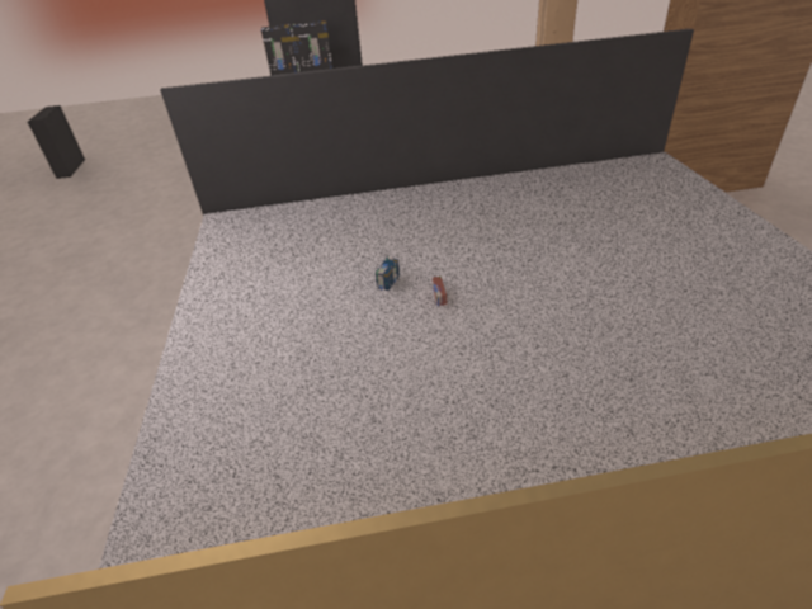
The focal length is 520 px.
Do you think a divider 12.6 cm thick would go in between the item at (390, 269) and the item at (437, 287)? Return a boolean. False
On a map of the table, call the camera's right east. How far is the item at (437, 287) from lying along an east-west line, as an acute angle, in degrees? 84°
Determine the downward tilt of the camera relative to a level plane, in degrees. 38°
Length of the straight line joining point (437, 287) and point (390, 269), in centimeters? 11.7 cm
